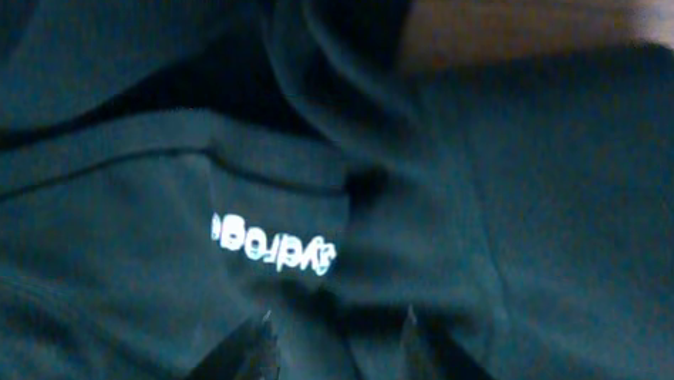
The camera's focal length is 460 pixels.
(1) Determine whether the spot at pixel [292, 26] is positioned at a distance of less than 20 cm from the camera.
Solution: yes
(2) what's the real distance the spot at pixel [292, 26] to the spot at pixel [339, 103]
Solution: 2.7 cm
(3) Quick check: how far is the spot at pixel [100, 4] from the spot at pixel [181, 336]?
Solution: 12.8 cm
(4) Determine the additional camera distance of the spot at pixel [181, 336] over the spot at pixel [100, 4].
Solution: 4.5 cm
(5) Need depth of the spot at pixel [387, 61] from the camera.
Solution: 13.9 cm
(6) I'd like to know which is nearer the camera: the spot at pixel [74, 375] or the spot at pixel [339, 103].
Solution: the spot at pixel [339, 103]
(7) How much distance separates the camera from the spot at pixel [408, 22]?
Solution: 13.5 cm
